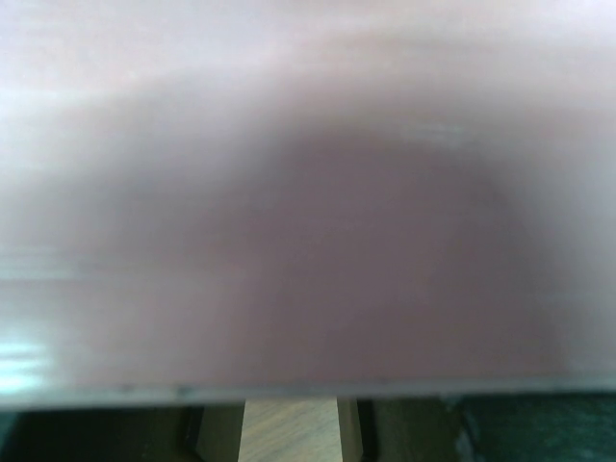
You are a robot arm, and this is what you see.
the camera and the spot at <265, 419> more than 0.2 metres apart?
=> Yes
